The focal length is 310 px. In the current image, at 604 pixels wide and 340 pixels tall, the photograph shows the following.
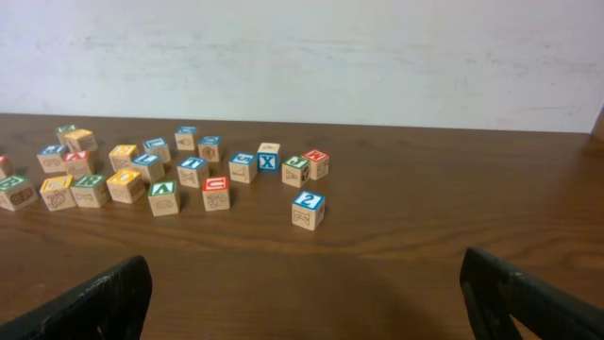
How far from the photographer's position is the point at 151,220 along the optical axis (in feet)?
1.189

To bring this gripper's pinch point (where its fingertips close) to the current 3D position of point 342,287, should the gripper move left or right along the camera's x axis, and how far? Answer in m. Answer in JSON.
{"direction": "right", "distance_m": 0.041}

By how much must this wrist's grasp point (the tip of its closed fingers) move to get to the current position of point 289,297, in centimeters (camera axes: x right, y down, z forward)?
(-0.9, 8.2, 18.4)

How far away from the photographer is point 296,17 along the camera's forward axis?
0.525 metres

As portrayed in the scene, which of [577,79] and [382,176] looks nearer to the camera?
[382,176]

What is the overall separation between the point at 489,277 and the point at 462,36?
570 mm

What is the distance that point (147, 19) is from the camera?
0.535 metres

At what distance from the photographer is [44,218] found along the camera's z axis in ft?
1.182

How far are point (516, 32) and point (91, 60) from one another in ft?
2.539

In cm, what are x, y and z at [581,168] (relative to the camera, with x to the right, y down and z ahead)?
(45.7, 0.0, 49.0)

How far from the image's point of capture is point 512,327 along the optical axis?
3.19 inches

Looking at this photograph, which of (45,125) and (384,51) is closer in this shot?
(384,51)

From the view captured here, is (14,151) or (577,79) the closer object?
(14,151)

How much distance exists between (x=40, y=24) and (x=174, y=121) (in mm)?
279

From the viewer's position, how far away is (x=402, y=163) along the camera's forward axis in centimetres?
49.1

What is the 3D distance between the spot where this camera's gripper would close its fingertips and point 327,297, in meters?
0.204

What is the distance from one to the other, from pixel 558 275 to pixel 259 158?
1.224ft

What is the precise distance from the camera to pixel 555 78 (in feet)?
1.846

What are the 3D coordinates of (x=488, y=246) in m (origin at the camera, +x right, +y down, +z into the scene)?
(0.211, 0.086, 0.338)

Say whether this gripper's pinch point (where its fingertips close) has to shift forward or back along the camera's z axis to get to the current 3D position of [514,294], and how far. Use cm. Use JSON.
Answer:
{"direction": "back", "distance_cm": 2.3}

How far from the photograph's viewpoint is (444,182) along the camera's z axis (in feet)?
1.460

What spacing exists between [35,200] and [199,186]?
0.205 meters

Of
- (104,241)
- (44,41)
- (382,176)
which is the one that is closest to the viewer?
(104,241)

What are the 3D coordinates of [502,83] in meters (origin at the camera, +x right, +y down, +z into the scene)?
(0.382, -0.159, 0.570)

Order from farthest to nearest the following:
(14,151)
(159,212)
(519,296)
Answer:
(14,151) > (159,212) > (519,296)

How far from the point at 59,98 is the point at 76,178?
299 mm

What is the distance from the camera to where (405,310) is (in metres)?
0.269
